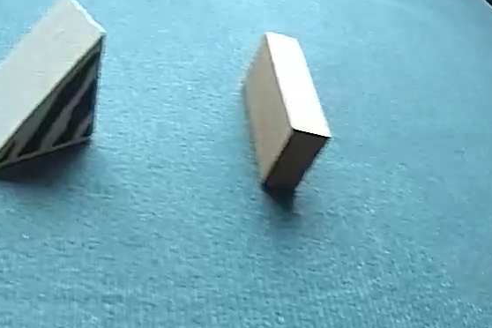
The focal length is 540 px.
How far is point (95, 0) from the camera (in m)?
0.250
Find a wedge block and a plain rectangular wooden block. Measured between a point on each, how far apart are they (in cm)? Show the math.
Wedge block: at (33, 102), depth ≈ 16.1 cm
Plain rectangular wooden block: at (285, 124), depth ≈ 17.2 cm
Gap in the image plane ≈ 8.0 cm
Depth gap = 17.2 − 16.1 = 1.1 cm
Straight-line distance = √(gap in the image plane² + depth gap²) = √(8.0² + 1.1²) = 8.1 cm
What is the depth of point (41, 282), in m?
0.148
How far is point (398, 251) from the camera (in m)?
0.179
